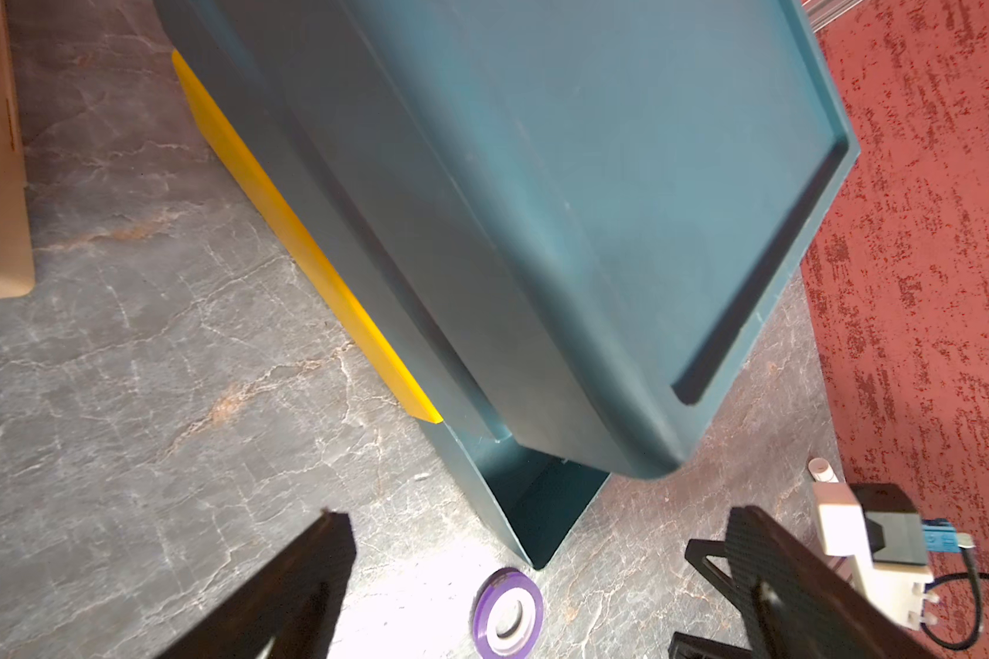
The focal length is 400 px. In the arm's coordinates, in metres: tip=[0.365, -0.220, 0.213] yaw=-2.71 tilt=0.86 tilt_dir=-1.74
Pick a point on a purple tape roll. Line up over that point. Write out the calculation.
Purple tape roll: at (512, 594)
Where the gripper would land: (374, 443)
Offset right in the picture ≈ 0.102 m
Offset up in the picture ≈ -0.105 m
Picture right, in the arm's axes = (cos(yaw), sin(yaw)) = (cos(-2.71), sin(-2.71)) = (-0.908, -0.418)
Picture up, in the arm's axes = (-sin(yaw), cos(yaw)) = (0.418, -0.908)
Move = offset right × picture right + offset up × picture up = 0.102 × (-0.908, -0.418) + (-0.105) × (0.418, -0.908) = (-0.137, 0.053) m
New position = tip + move = (0.365, -0.220) + (-0.137, 0.053) = (0.228, -0.167) m
Length of the move = √((-0.137)² + 0.053²) = 0.147 m
Lined up already (within 0.02 m)? 0.147 ≥ 0.02, so no
